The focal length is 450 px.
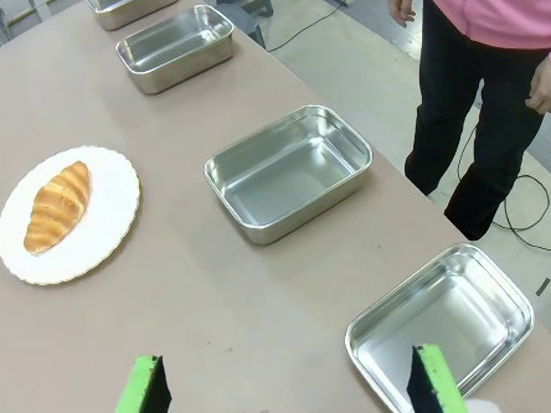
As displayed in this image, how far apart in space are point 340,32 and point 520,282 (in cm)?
152.2

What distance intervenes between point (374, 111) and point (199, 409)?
1.66 m

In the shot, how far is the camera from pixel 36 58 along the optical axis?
2.694 ft

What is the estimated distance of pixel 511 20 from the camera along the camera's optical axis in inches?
26.55

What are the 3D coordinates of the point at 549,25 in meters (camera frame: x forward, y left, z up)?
(0.643, -0.480, 0.327)

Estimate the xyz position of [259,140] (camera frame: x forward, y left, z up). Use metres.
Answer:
(0.572, 0.020, 0.085)

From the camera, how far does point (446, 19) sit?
870 millimetres

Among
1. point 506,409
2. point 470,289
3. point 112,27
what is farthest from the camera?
point 112,27

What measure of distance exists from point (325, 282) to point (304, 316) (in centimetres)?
4.8

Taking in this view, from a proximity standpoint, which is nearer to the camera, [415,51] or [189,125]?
[189,125]

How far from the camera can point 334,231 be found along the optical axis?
537mm

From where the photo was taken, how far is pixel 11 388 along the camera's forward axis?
45.1 centimetres

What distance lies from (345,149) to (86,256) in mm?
359

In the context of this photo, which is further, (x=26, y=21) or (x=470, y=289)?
(x=26, y=21)

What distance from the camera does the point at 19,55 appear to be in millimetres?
839

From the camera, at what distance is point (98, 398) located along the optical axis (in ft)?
1.45

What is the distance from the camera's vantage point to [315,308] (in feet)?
1.59
